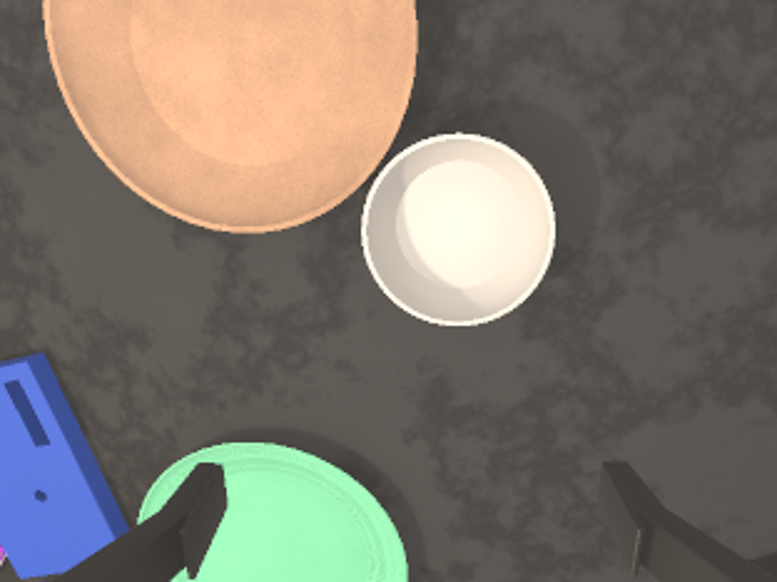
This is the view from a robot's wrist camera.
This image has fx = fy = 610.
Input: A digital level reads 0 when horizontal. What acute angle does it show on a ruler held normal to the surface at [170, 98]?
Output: Approx. 90 degrees.
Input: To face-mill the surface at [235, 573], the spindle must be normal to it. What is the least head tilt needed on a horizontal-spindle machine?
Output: Approx. 90 degrees.
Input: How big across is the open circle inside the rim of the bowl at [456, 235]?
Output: Approx. 10.5 cm.
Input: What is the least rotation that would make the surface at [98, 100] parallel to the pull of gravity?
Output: Approx. 55 degrees.
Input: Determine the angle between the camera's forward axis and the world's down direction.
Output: Approx. 18 degrees.
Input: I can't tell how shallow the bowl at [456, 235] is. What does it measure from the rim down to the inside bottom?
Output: Approx. 2.8 cm.
